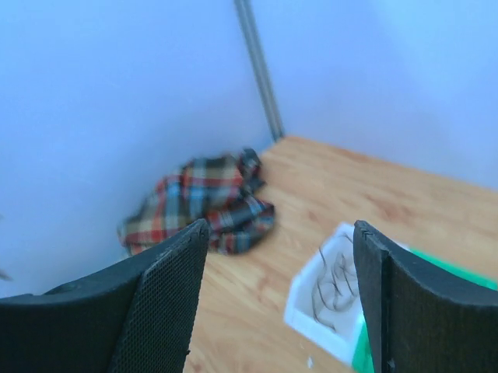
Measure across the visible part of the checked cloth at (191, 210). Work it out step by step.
Actual span ≈ 27.7 cm
Edges: (121, 224), (258, 198)
Apparent span = √((258 − 121)² + (224 − 198)²) = 139 px
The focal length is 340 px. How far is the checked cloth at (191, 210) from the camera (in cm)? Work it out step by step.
Distance from the camera = focal length × actual span ÷ apparent span = 340 × 27.7 ÷ 139 = 67.8 cm
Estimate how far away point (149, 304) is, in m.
0.09
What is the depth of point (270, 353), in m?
0.50
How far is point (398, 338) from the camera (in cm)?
8.4
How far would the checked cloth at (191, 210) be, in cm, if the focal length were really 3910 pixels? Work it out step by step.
Distance from the camera = focal length × actual span ÷ apparent span = 3910 × 27.7 ÷ 139 = 779.2 cm
